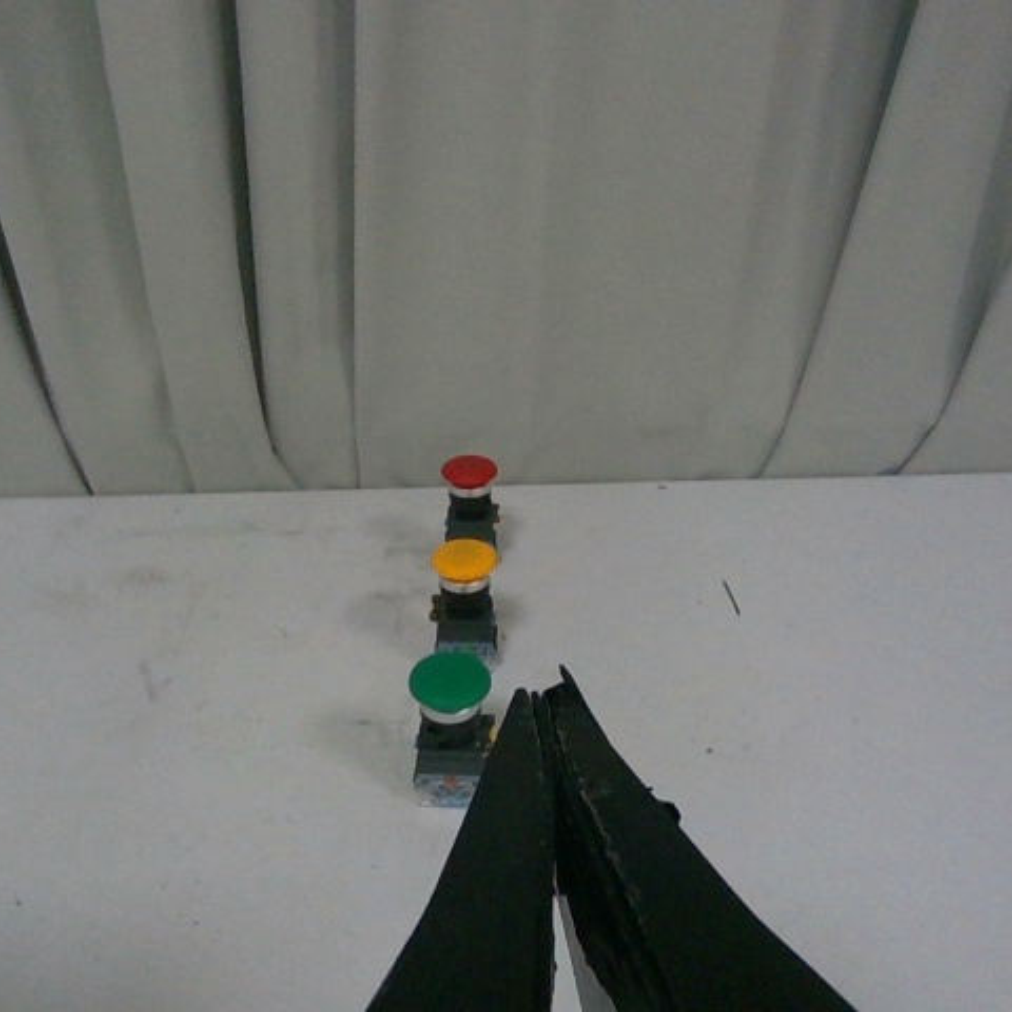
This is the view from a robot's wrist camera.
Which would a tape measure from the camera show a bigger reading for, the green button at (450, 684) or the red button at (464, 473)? The red button
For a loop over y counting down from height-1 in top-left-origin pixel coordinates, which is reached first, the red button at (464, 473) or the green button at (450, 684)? The green button
